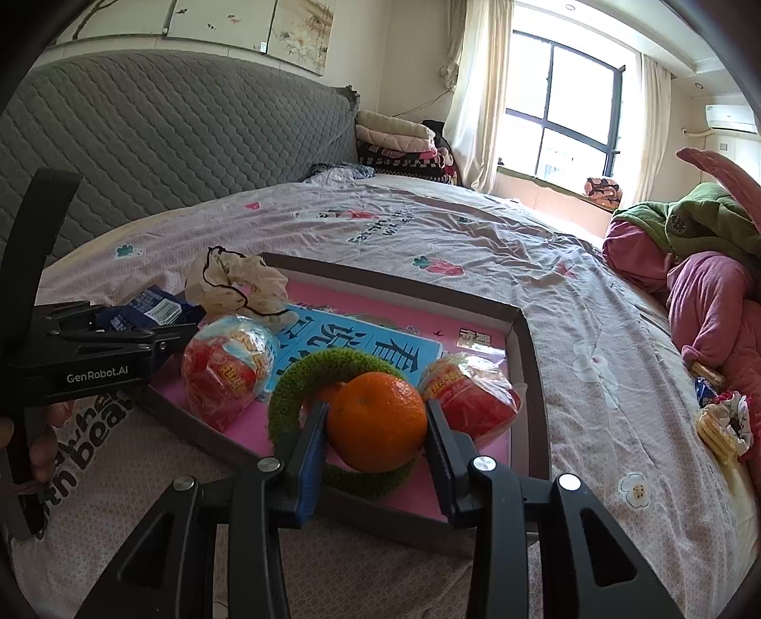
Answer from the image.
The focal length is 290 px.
### After exchanging the two side halves of this picture, would the right half contain the part of the grey quilted headboard located at (212, 130)?
[A] yes [B] no
A

### Where, right or left, would the grey quilted headboard located at (212, 130) be in a top-bottom flipped copy of the picture?
[A] right [B] left
B

